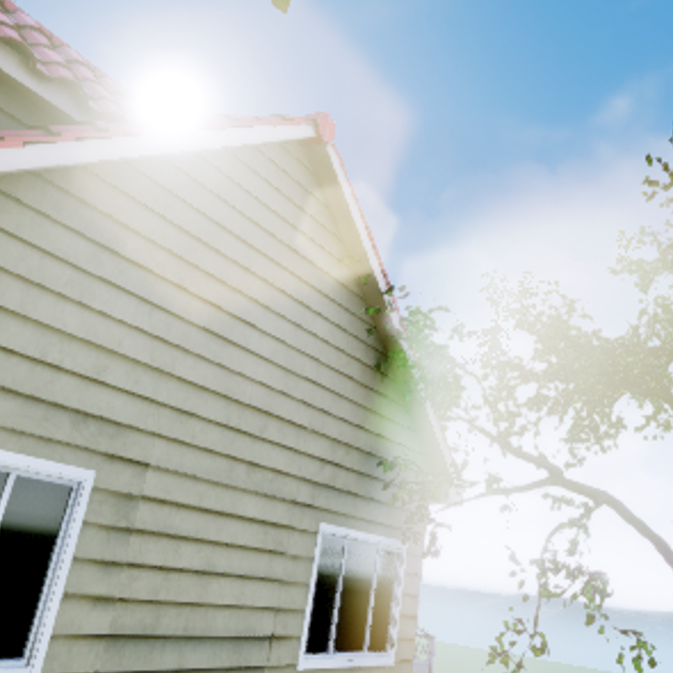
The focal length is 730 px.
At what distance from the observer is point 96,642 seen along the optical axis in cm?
580

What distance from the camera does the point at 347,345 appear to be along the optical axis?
8.66 metres

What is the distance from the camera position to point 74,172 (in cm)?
565

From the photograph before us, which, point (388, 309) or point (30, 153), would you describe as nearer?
point (30, 153)

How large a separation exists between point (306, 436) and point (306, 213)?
244 cm

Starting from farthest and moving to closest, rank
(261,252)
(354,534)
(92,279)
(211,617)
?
1. (354,534)
2. (261,252)
3. (211,617)
4. (92,279)

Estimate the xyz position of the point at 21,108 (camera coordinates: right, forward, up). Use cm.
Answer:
(-246, 580, 182)

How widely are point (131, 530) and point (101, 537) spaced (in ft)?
0.93

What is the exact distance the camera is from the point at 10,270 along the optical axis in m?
5.21

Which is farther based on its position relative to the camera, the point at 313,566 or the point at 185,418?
the point at 313,566

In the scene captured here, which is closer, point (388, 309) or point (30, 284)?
point (30, 284)

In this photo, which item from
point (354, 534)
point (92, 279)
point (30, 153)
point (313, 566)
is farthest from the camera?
point (354, 534)

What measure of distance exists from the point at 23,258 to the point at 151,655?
328cm

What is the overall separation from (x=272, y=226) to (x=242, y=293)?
846 mm

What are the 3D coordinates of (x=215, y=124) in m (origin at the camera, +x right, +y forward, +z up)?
(-1.07, 6.52, 1.94)

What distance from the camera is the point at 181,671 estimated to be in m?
6.47

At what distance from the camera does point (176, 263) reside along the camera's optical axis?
6489mm

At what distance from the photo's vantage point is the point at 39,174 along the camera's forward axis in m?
5.40

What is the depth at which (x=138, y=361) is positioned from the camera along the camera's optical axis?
20.2 feet

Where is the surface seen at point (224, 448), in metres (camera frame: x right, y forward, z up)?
(-0.99, 6.93, -0.98)

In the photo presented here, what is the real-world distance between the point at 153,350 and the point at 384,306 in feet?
11.3

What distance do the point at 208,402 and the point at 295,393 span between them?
1251mm

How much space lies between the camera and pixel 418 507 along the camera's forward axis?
359 inches
